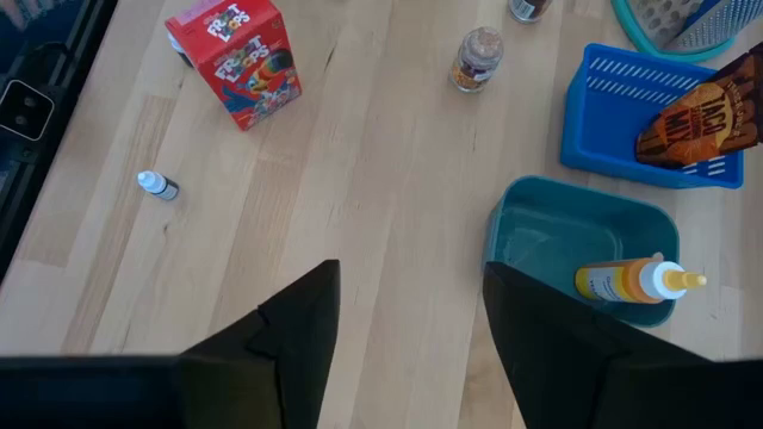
From the camera's view, to sweep the yellow-orange bottle at (631,283) away from the gripper, do you sweep to the right?
yes
Measuring in pixels up from the bottom edge of the photo, is the yellow-orange bottle at (631,283) at a lesser height than the brown packet at (699,125)?
yes
Should a hand pushing the yellow-orange bottle at (631,283) toward the gripper rest on its right side, camera's view?
yes
Would the NumPy slice img[:, img.shape[1] // 2:] include the part of the blue tray at (651,113)?
yes
